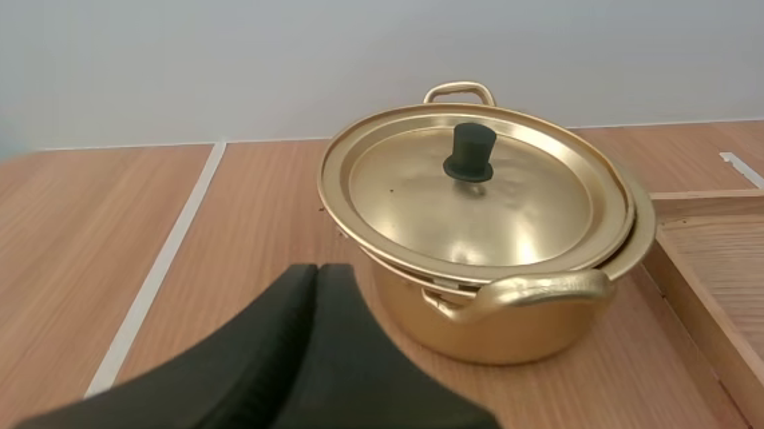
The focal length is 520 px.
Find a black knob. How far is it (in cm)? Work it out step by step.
Pixel: (468, 165)
Edges: (467, 180), (472, 123)
Span in the image = √((472 − 467)² + (180 − 123)²) = 57 px
True span ≈ 3.1 cm
Distance = focal length × true span ÷ span in the image = 520 × 3.1 ÷ 57 = 28.3 cm
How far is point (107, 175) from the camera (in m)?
0.461
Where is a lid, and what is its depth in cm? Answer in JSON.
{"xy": [460, 191], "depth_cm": 27.5}
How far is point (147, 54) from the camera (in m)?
0.461
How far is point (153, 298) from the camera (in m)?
0.322
